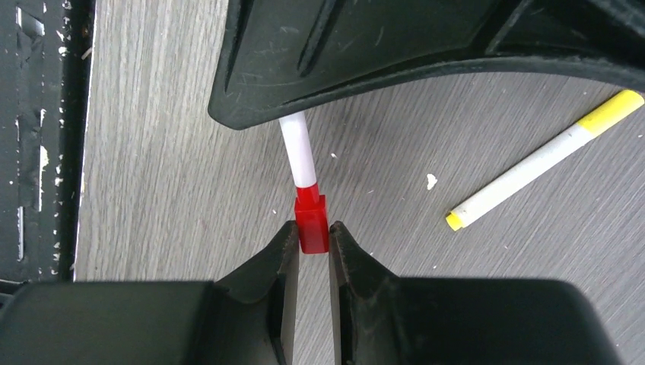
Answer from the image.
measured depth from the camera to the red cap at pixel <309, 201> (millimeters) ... 134
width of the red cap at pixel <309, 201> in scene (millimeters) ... 13
